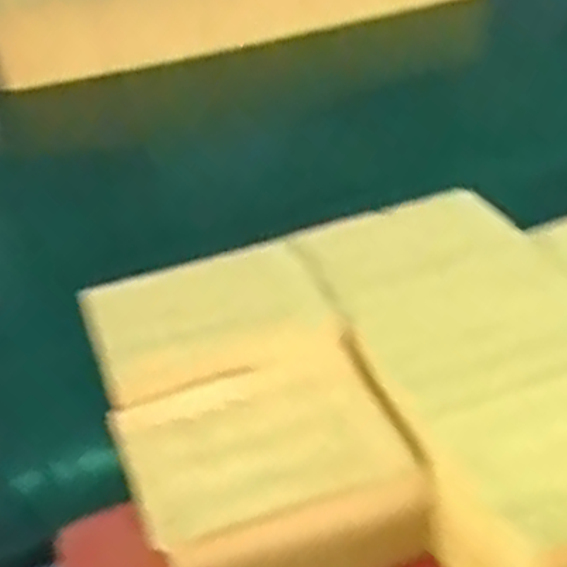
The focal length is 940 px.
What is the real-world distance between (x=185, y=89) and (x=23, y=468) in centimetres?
76.3

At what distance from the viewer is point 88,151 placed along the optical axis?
147.1 centimetres

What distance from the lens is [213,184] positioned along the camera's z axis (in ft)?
5.331

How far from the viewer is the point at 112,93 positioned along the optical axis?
1.465m

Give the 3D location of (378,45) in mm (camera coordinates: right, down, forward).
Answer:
(162, -405, 1583)

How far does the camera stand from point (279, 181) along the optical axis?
66.09 inches

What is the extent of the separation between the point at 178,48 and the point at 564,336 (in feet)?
3.524

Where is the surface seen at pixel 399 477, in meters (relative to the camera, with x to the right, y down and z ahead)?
(0.071, 0.119, 0.579)

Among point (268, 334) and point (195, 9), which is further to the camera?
point (195, 9)

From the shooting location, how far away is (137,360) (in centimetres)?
64.7

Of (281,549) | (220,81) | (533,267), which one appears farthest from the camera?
(220,81)

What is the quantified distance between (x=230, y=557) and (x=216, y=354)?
5.96 inches

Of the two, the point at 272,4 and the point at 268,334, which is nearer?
the point at 268,334

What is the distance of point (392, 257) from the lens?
699mm

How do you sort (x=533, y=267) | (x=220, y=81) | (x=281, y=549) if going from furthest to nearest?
(x=220, y=81), (x=533, y=267), (x=281, y=549)

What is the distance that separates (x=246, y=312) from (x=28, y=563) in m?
0.234

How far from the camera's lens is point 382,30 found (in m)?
1.560

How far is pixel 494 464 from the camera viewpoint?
54.2 cm

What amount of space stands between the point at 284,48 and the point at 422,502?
1084mm

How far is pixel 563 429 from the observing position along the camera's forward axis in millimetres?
554

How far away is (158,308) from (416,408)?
206 mm

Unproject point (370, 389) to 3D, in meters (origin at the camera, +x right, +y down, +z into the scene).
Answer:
(0.057, 0.069, 0.615)

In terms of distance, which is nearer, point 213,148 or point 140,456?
point 140,456
